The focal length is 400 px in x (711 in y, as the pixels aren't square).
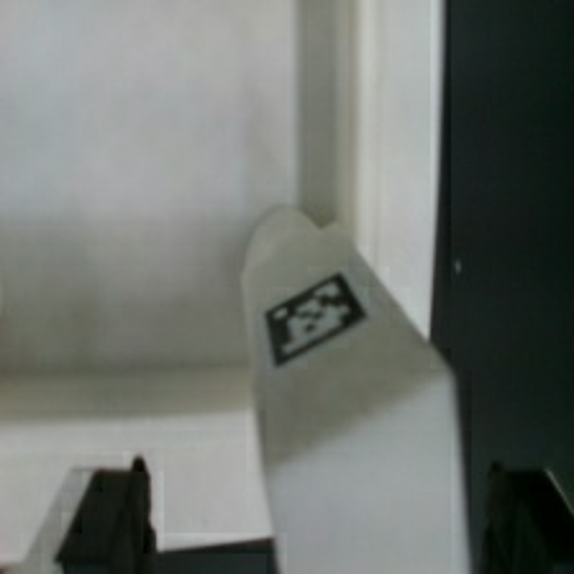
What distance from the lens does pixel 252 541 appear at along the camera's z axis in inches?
6.71

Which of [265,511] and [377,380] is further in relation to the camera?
[265,511]

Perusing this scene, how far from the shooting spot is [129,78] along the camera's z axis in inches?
5.33

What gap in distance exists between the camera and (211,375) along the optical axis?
0.482 ft

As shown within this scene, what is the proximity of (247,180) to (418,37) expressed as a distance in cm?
6.3

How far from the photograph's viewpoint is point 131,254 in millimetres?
142

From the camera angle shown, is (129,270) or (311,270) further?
(129,270)

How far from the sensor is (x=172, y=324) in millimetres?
147

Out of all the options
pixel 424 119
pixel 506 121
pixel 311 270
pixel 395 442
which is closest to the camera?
pixel 395 442

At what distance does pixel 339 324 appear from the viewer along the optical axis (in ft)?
0.270

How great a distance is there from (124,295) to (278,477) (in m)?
0.102

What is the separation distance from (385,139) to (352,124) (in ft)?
0.044

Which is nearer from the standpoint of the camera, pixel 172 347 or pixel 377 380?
pixel 377 380

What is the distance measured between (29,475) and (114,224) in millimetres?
51

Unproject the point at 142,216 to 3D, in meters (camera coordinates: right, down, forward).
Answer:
(-0.052, -0.013, 0.141)

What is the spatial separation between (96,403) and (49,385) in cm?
2.1

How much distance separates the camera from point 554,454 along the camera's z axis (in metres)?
0.194

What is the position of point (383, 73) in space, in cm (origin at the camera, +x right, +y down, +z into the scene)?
(2.8, -3.6, 12.5)

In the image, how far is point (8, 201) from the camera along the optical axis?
13.3cm

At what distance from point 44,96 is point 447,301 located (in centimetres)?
15.6

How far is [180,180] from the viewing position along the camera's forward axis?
142mm

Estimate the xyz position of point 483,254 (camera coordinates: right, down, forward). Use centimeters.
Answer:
(8.1, -0.7, 17.2)

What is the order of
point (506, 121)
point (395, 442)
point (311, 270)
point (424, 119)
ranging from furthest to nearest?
point (506, 121) → point (424, 119) → point (311, 270) → point (395, 442)
